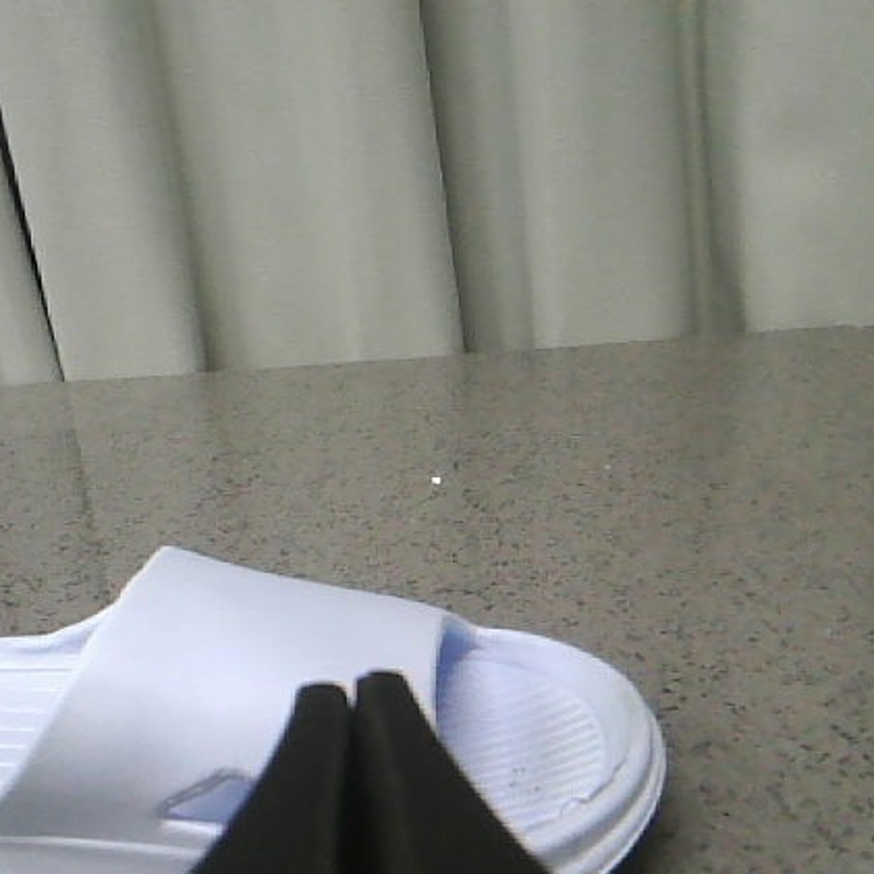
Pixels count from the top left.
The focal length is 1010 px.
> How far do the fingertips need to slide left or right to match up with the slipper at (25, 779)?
Left 6.7cm
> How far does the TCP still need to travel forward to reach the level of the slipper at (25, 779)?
~7.6cm
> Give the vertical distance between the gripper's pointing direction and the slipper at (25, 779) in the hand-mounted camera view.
Down 6.0cm
